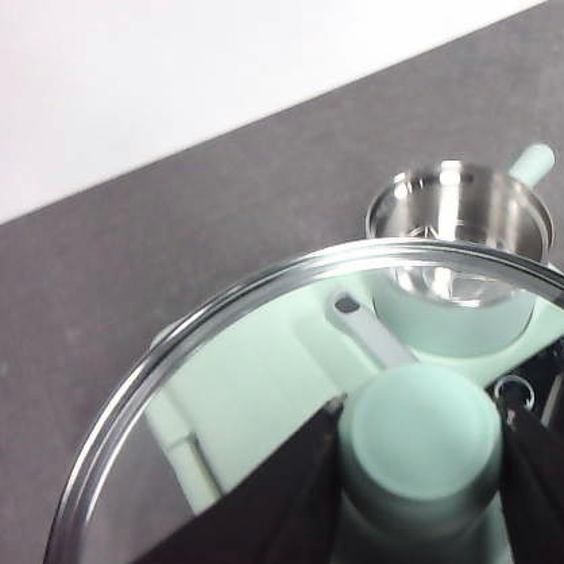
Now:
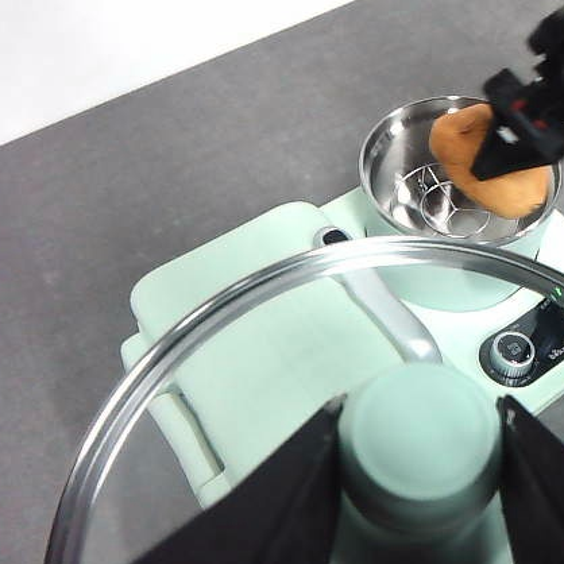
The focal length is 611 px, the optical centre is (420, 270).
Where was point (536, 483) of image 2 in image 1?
on the gripper
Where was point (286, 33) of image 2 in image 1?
[298, 107]
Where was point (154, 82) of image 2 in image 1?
[174, 153]
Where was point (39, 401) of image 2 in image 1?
[57, 453]
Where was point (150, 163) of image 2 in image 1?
[169, 227]
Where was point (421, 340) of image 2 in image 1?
hidden
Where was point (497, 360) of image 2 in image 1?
hidden
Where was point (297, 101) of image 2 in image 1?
[308, 169]
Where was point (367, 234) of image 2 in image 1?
[373, 288]
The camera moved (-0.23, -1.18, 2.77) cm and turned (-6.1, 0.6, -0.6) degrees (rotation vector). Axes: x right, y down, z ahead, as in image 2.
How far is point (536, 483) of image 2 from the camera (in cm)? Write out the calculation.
In image 1: it moves with the camera, so can't triangulate
Depth by eye ≈ 8.8 cm
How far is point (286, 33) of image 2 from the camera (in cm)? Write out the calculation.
In image 1: (298, 107)
Lens distortion: small
Corrected for the turn = (298, 107) rotated by (6.1, -0.6, 0.6) degrees = (289, 33)
Disparity in x = 289 - 286 = 3 px, too small to triangulate
Depth by eye ≈ 78.1 cm
